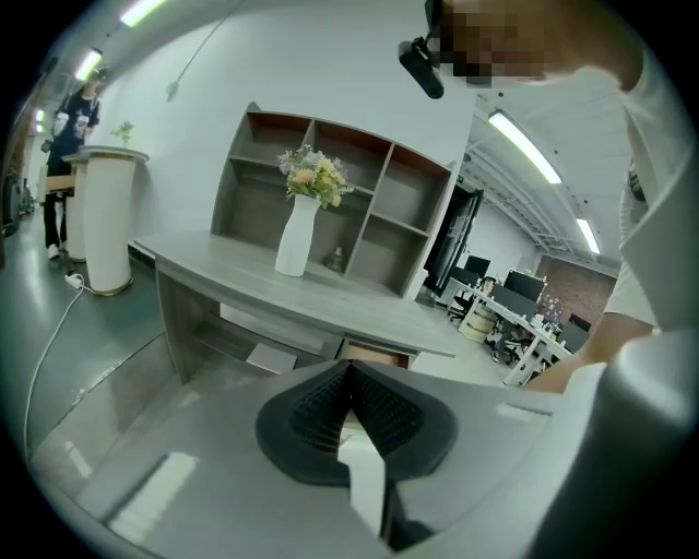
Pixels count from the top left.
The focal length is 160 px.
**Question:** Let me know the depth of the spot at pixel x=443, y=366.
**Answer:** 142.2 centimetres

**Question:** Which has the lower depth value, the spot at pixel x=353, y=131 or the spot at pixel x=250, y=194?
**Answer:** the spot at pixel x=353, y=131

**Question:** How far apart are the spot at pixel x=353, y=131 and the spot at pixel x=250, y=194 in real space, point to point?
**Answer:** 50.9 centimetres

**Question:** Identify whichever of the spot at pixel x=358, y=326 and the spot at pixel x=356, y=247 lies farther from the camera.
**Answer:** the spot at pixel x=356, y=247

